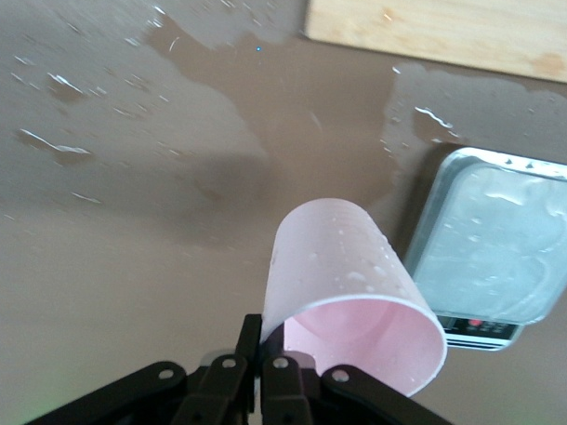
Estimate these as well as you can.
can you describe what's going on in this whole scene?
a black gripper is at a pink cup over a wet, shiny surface with puddles and droplets. a flat silvery device with a dark panel sits beside it, and part of a pale wooden board shows at the top.
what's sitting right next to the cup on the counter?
a wet, silvery device that looks like a digital scale is next to the cup.
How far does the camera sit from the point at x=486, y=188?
About 27.2 cm.
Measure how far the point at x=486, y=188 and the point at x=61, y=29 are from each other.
About 32.9 cm.
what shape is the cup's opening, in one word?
round
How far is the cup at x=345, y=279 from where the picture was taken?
About 12.7 cm.
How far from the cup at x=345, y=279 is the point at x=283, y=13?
About 20.5 cm.
